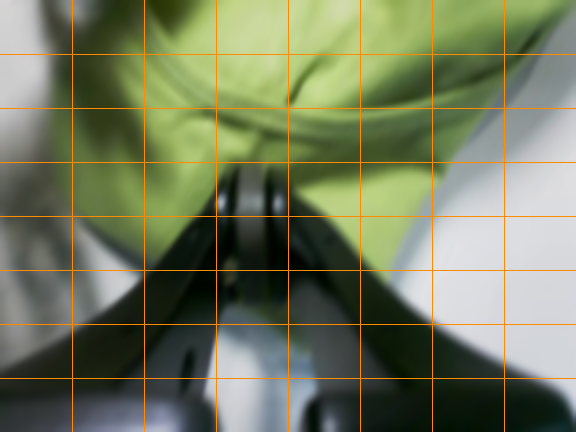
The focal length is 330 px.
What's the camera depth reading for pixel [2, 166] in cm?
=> 19.8 centimetres.
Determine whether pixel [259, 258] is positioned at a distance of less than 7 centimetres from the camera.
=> No.
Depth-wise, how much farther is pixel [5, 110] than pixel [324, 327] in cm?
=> 12.3 centimetres.
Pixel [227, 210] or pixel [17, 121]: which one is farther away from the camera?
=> Pixel [17, 121].
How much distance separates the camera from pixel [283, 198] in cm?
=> 9.6 centimetres.
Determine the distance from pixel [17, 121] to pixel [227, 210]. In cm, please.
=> 19.6 centimetres.
